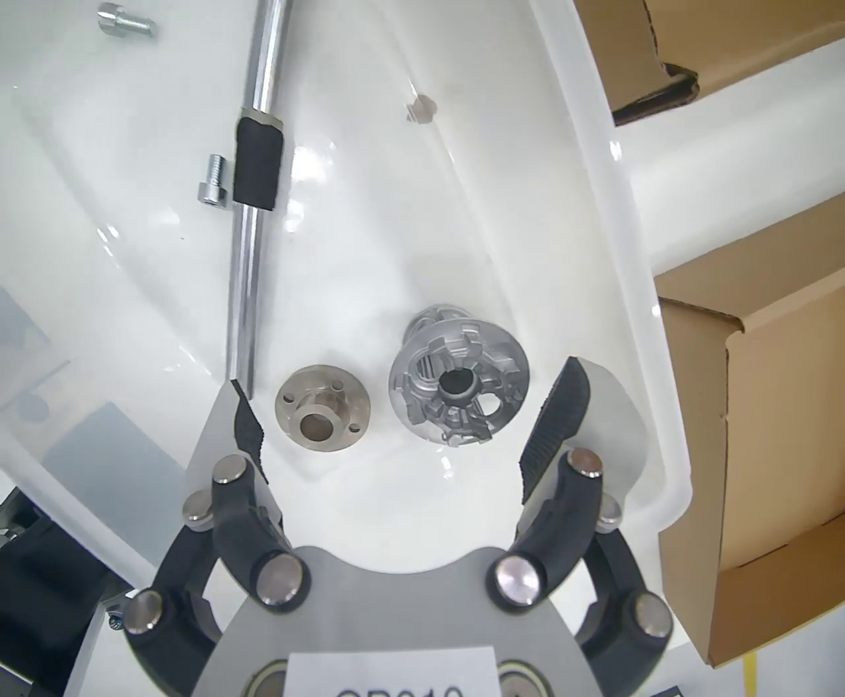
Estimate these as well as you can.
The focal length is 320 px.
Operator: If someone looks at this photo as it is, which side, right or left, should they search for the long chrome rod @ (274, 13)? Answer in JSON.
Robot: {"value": "left"}
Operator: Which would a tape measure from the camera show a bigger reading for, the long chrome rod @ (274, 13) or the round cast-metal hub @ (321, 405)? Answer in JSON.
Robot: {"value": "the round cast-metal hub"}
